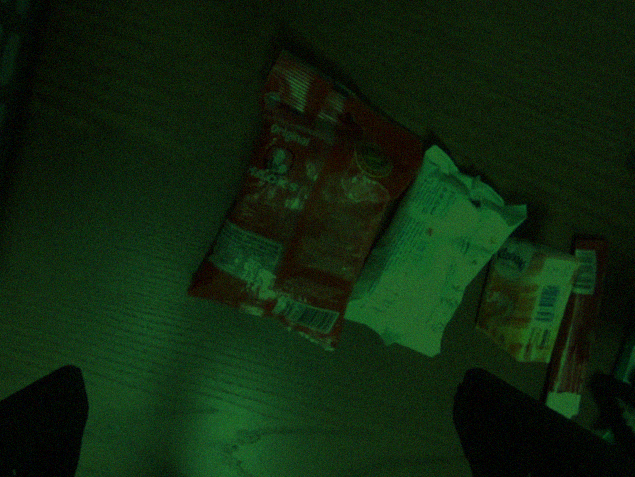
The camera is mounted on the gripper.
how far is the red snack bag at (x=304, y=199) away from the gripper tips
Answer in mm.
180 mm
